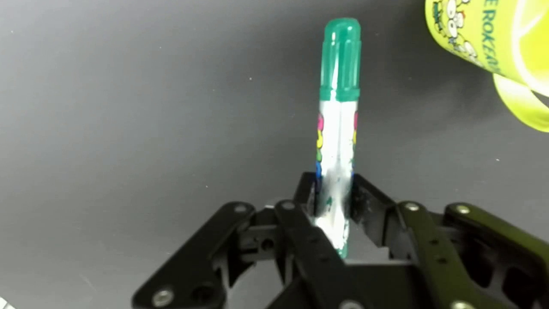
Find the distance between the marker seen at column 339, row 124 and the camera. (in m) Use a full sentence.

The marker seen at column 339, row 124 appears at a camera distance of 0.148 meters.

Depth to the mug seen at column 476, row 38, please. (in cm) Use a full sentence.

The mug seen at column 476, row 38 appears at a camera distance of 16.1 centimeters.

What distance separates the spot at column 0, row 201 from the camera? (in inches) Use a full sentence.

The spot at column 0, row 201 has a depth from the camera of 11.9 inches.

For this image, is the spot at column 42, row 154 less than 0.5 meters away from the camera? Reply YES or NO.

YES

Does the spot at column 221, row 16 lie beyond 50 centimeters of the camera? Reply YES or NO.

NO

